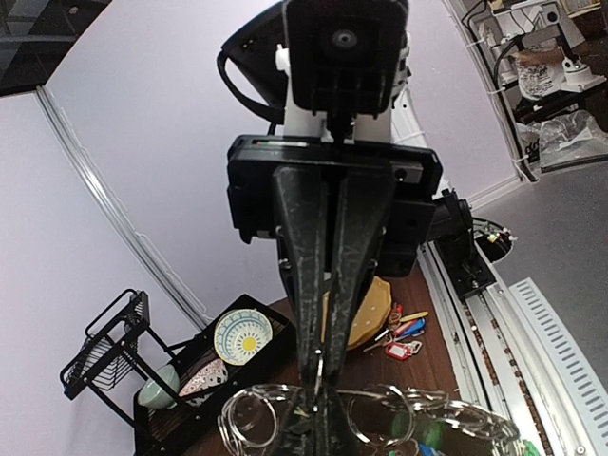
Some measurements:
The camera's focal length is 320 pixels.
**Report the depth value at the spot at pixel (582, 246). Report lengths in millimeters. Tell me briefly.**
Roughly 385 mm.

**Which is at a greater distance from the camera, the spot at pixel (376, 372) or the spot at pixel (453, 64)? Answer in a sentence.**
My answer is the spot at pixel (453, 64).

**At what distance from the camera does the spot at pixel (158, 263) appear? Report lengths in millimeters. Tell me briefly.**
Somewhere near 894 mm.

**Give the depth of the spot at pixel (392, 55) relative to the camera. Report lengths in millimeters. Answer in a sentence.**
The spot at pixel (392, 55) sits about 84 mm away.

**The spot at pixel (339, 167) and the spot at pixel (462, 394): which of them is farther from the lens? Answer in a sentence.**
The spot at pixel (462, 394), it's more distant.

